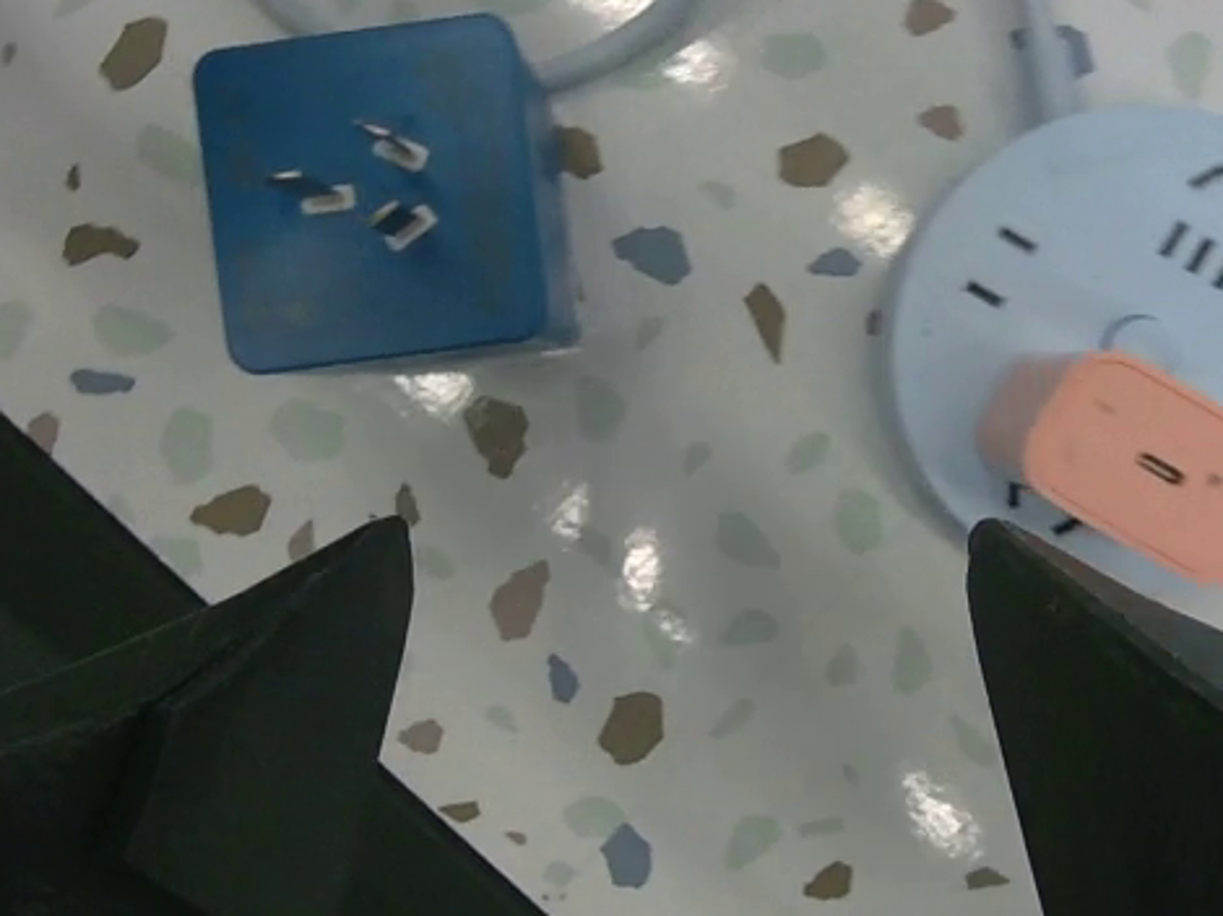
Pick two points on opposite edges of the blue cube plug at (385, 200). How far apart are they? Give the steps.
Actual span ~ 6.0 cm
Edge pixels: (364, 29), (406, 362)
Span in the image = sqrt((406 - 364)**2 + (362 - 29)**2) = 336 px
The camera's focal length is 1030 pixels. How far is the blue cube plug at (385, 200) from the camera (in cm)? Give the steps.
Distance = focal length * actual span / span in the image = 1030 * 6.0 / 336 = 18.4 cm
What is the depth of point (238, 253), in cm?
18.4
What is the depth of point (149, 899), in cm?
7.9
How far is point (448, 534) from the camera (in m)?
0.247
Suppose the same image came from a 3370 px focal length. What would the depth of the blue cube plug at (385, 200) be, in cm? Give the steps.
Distance = focal length * actual span / span in the image = 3370 * 6.0 / 336 = 60.2 cm
